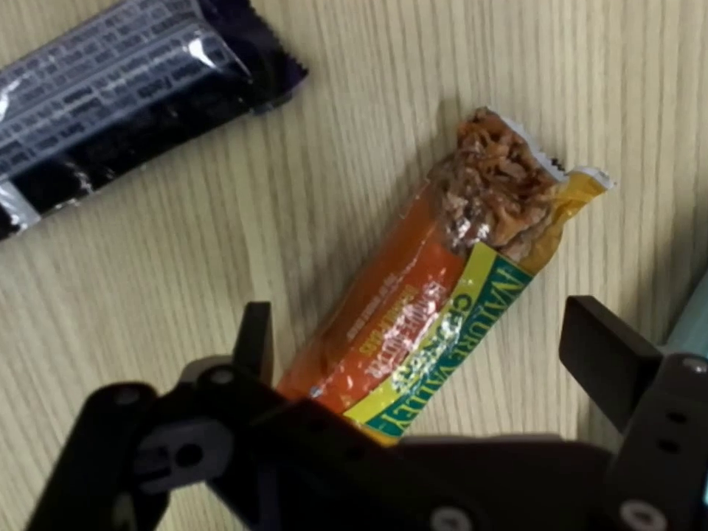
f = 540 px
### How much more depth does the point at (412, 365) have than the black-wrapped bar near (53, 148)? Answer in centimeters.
2.3 cm.

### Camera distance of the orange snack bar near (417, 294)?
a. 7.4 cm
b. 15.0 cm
b.

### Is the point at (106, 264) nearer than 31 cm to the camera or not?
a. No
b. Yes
b.

